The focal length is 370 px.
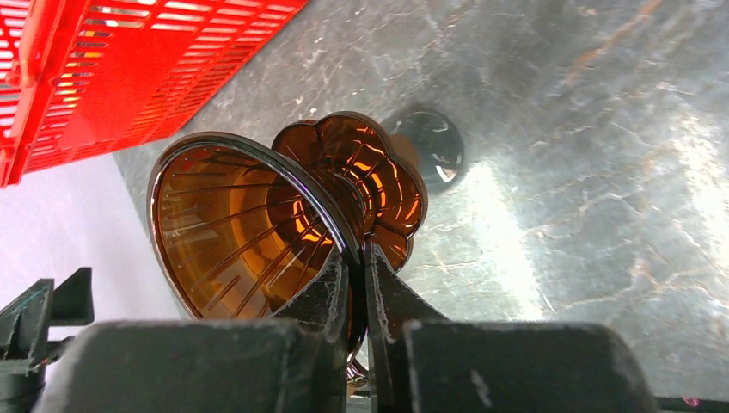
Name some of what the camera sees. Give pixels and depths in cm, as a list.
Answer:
- amber dripper [232, 232]: 18.5 cm

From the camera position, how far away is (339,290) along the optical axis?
0.309 feet

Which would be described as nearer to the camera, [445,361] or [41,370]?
[445,361]

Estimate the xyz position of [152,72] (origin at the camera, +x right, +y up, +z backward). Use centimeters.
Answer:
(-21.6, 13.8, -37.8)

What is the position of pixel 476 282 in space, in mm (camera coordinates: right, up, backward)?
(114, -75, -370)

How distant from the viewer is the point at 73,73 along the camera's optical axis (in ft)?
1.018

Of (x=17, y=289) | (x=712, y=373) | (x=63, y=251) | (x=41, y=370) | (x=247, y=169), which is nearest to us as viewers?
(x=247, y=169)

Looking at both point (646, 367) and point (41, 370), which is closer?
point (646, 367)

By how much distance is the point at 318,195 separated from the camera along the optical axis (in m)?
0.121

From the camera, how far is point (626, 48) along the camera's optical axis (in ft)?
0.831

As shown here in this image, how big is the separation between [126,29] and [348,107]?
20.8 centimetres

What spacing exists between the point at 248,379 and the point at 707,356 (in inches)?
14.64

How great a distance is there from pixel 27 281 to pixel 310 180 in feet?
2.863

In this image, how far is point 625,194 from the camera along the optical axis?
0.905 ft

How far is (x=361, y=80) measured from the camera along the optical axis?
15.21 inches

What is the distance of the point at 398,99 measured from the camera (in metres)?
0.367

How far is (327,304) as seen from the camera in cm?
8.5

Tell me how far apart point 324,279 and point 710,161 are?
28.4cm
